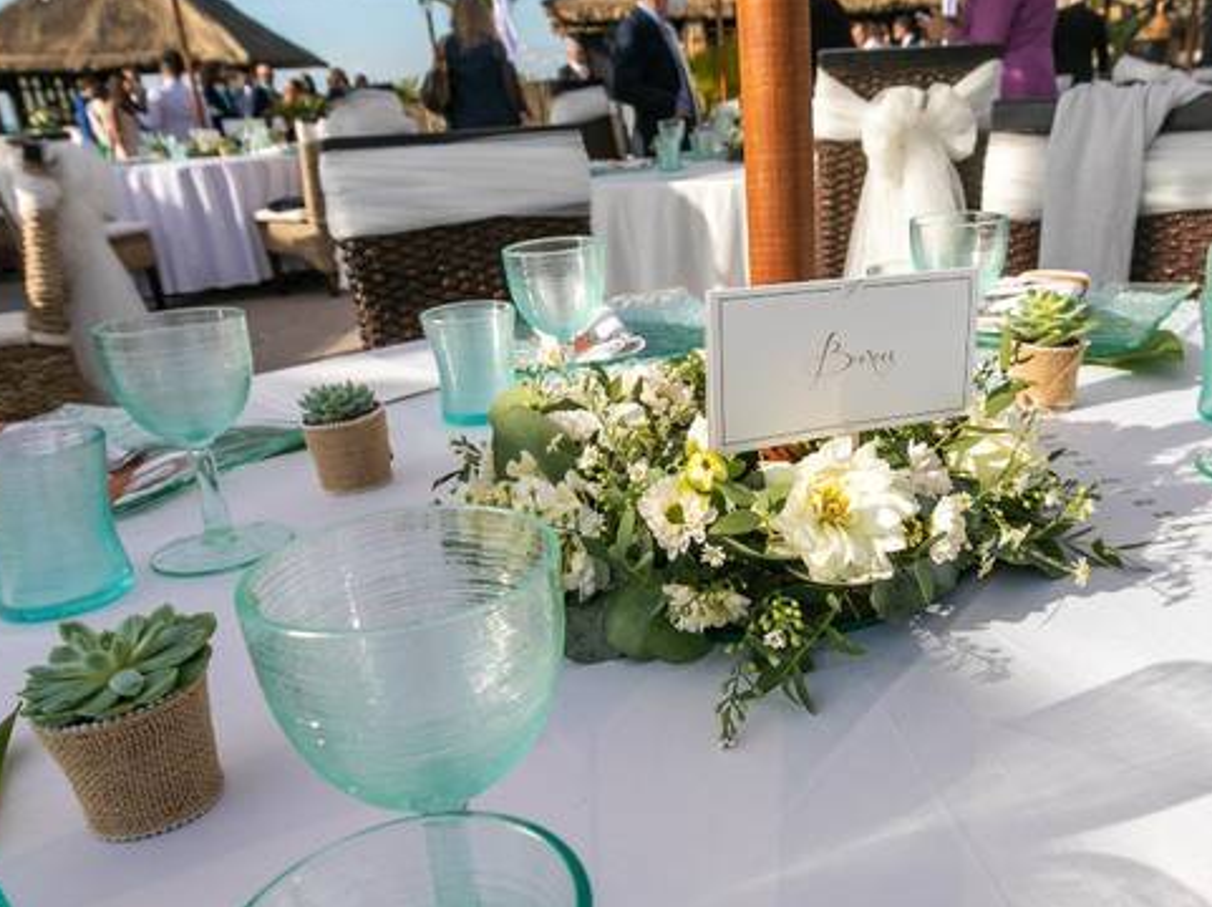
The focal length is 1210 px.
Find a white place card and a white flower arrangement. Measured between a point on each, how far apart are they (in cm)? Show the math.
White place card: at (837, 356), depth: about 58.4 cm
White flower arrangement: at (769, 522), depth: about 54.6 cm
Gap across the image: about 8.5 cm
Depth gap = 58.4 - 54.6 = 3.8 cm
Distance = sqrt(gap across the image^2 + depth gap^2) = sqrt(8.5^2 + 3.8^2) = 9.3 cm
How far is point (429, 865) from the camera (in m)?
0.357
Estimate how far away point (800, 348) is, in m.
0.573
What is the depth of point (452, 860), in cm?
35.5
